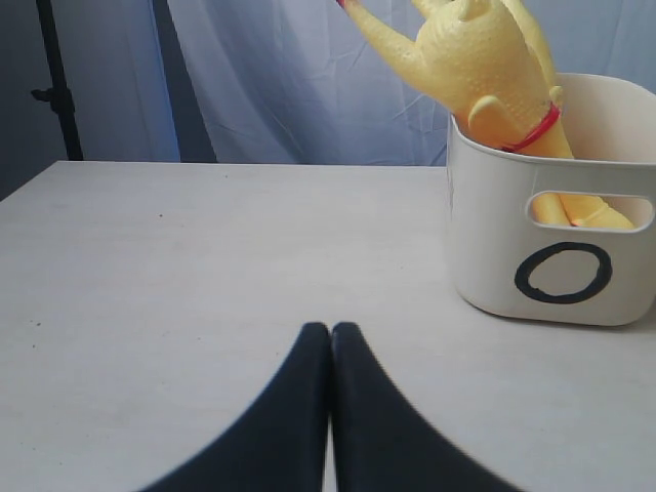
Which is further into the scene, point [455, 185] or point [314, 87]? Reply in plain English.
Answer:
Point [314, 87] is the more distant one.
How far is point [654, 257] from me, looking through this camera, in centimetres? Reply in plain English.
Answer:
Its depth is about 37.2 centimetres.
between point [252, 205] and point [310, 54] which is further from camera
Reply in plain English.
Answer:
Point [310, 54] is deeper.
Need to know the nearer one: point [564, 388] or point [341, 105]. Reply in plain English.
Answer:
That's point [564, 388].
